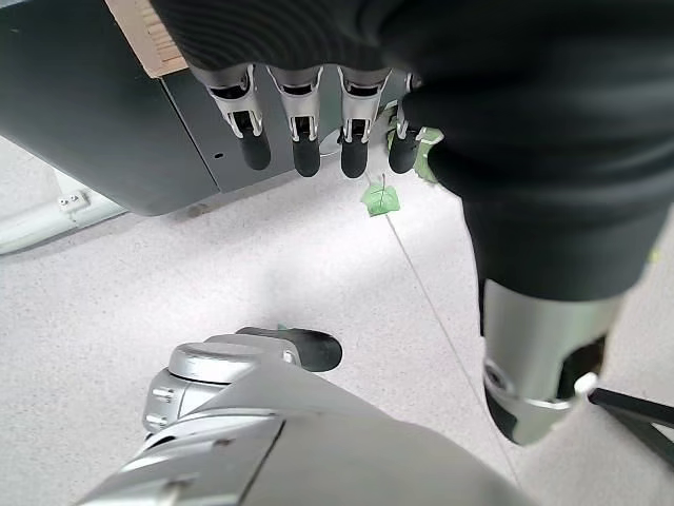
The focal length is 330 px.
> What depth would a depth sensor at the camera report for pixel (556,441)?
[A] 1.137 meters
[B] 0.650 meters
[B]
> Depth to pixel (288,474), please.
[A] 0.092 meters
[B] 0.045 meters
[A]
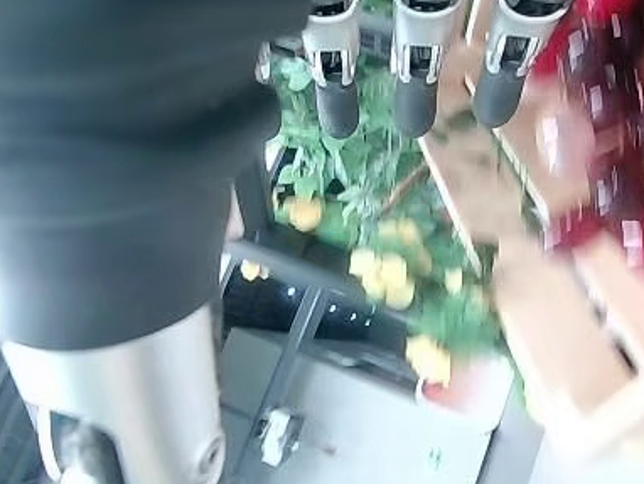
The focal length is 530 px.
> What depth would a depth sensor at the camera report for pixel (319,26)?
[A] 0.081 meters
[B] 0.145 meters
[B]
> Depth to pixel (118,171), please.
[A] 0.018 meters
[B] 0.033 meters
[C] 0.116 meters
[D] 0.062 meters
[D]
